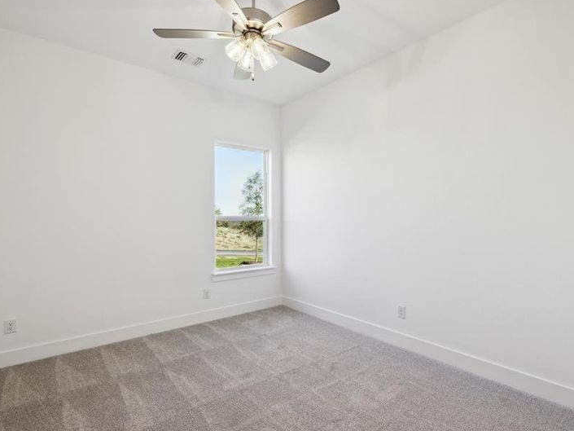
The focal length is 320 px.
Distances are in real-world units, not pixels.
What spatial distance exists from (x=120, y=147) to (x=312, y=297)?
9.07 ft

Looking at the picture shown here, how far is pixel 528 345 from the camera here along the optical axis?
2.15 metres

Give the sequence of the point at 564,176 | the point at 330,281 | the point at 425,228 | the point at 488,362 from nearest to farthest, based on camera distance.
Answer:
the point at 564,176 < the point at 488,362 < the point at 425,228 < the point at 330,281

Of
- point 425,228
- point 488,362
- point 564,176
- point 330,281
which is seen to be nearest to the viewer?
point 564,176

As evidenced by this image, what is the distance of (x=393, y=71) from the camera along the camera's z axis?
122 inches

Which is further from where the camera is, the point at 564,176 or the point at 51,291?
the point at 51,291

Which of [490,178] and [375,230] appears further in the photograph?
[375,230]

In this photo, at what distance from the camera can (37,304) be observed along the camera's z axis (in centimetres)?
309

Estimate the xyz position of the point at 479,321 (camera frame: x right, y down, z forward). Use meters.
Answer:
(1.58, 0.86, 2.44)

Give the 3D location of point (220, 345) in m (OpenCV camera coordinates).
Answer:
(-0.64, 1.29, 3.21)

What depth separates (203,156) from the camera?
398 cm

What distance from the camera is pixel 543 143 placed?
2.08 meters

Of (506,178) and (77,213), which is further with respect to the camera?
(77,213)

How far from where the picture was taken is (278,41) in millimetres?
2164

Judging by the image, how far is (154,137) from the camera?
3.67 metres

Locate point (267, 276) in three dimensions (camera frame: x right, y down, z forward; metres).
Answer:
(-0.25, 0.86, 4.51)

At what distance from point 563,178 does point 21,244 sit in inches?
171

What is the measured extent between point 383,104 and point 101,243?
317cm

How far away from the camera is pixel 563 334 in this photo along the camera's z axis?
1.99 meters

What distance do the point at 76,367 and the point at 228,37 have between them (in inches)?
115

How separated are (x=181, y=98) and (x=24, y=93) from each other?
4.49 feet

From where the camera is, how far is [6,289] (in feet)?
9.73

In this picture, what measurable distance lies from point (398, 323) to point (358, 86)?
255cm
